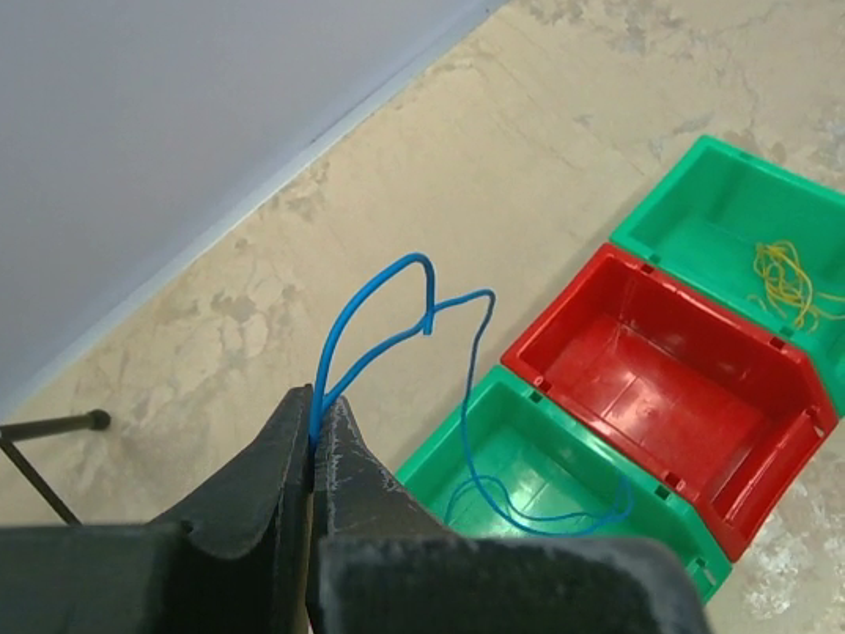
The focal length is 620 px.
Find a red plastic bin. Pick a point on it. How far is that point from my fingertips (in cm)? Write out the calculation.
Where the fingertips would meet: at (317, 405), depth ~ 14.8 cm
Red plastic bin: at (704, 397), depth ~ 44.3 cm
Ahead = object depth - fingertip depth = 44.3 - 14.8 = 29.5 cm
Right of the fingertips ~ 26.5 cm
Down from the fingertips ~ 4.4 cm
Total distance = sqrt(ahead**2 + right**2 + down**2) = sqrt(29.5**2 + 26.5**2 + 4.4**2) = 39.9 cm
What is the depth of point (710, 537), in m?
0.355
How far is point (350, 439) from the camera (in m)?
0.109
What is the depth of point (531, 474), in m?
0.445
